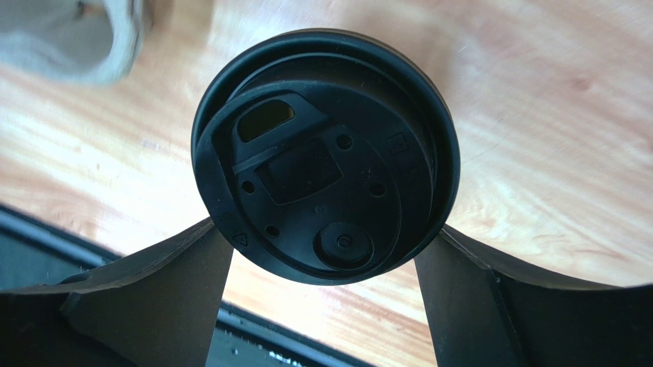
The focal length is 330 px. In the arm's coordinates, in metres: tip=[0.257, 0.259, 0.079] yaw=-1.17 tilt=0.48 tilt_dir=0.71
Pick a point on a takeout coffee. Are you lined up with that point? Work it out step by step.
Takeout coffee: at (326, 157)
Going straight down, the gripper lands at: (320, 220)
Error right in the picture ~ 0.009 m
Error up in the picture ~ 0.046 m
Picture right, in the arm's axes = (cos(yaw), sin(yaw)) = (cos(-1.17), sin(-1.17)) = (0.390, -0.921)
Picture up, in the arm's axes = (-sin(yaw), cos(yaw)) = (0.921, 0.390)
Move = error right * picture right + error up * picture up = 0.009 * (0.390, -0.921) + 0.046 * (0.921, 0.390) = (0.046, 0.010) m
Goal = tip + move = (0.257, 0.259) + (0.046, 0.010) = (0.303, 0.269) m
Distance to move = sqrt(0.046**2 + 0.010**2) = 0.047 m
Lined up (within 0.02 m)? 0.047 >= 0.02, so no
